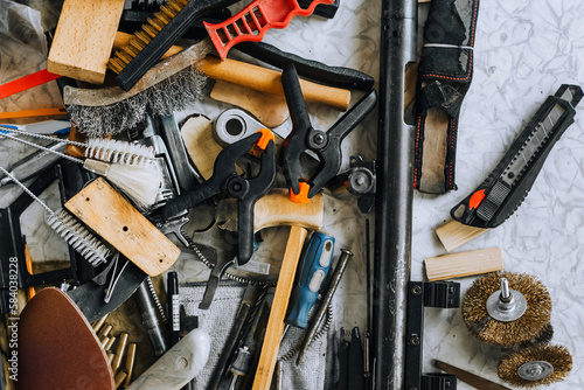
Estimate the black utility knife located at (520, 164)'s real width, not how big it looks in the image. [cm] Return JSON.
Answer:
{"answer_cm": 3.7}
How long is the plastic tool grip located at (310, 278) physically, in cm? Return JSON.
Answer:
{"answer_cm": 9.0}
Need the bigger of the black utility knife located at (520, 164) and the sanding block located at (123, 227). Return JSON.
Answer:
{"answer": "black utility knife"}
